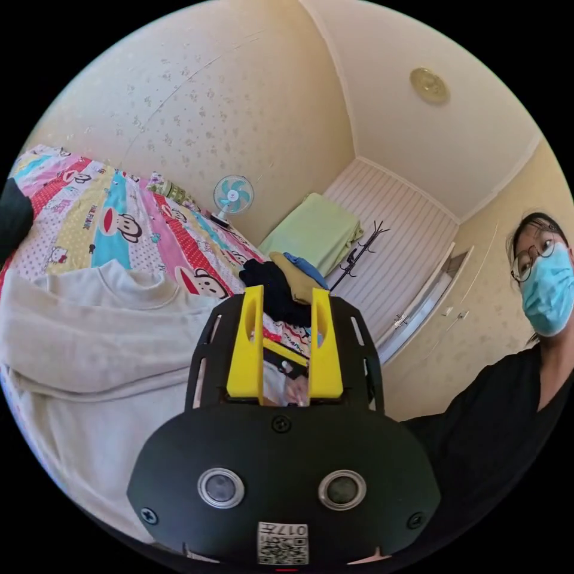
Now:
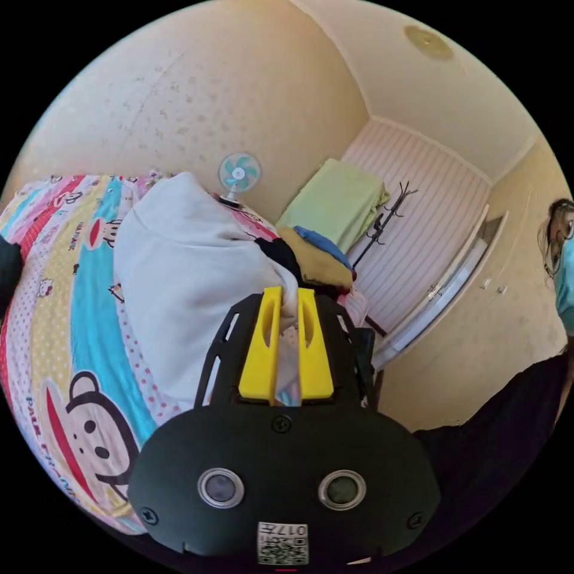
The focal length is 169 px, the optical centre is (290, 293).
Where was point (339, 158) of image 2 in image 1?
[322, 193]
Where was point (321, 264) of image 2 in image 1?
[308, 287]
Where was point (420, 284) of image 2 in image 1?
[386, 314]
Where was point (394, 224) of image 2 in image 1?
[366, 259]
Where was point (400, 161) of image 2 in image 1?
[377, 202]
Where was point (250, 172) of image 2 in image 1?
[243, 196]
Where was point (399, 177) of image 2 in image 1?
[373, 216]
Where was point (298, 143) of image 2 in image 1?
[288, 175]
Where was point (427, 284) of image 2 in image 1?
[394, 314]
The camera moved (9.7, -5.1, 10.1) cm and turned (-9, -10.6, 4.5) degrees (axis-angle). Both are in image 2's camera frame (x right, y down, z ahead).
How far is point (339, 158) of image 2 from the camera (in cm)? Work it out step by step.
Same point in image 1: (322, 193)
Lens distortion: too large to triangulate
Depth ≈ 249.5 cm
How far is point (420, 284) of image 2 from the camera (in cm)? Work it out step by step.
Same point in image 1: (386, 314)
Lens distortion: too large to triangulate
Depth ≈ 224.6 cm
